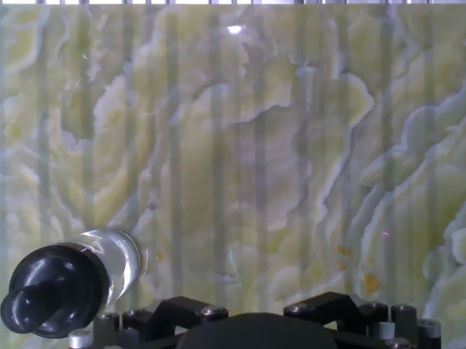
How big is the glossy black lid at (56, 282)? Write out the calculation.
Physical span ≈ 6.1 cm
Opposite edges: (48, 336), (63, 243)
Span in pixels = sqrt((63 - 48)^2 + (336 - 243)^2) = 94 px
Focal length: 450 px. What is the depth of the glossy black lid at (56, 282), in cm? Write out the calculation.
Depth = focal length * physical span / span in pixels = 450 * 6.1 / 94 = 29.2 cm
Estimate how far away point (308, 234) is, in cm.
42.6
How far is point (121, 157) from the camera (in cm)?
42.2
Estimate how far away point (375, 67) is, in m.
0.429
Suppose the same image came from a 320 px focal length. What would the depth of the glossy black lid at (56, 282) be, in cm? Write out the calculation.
Depth = focal length * physical span / span in pixels = 320 * 6.1 / 94 = 20.8 cm
